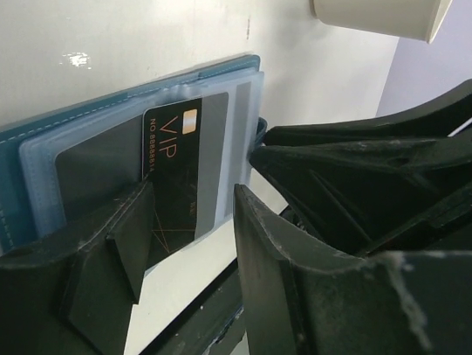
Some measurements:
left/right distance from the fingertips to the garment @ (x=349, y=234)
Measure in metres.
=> garment not visible
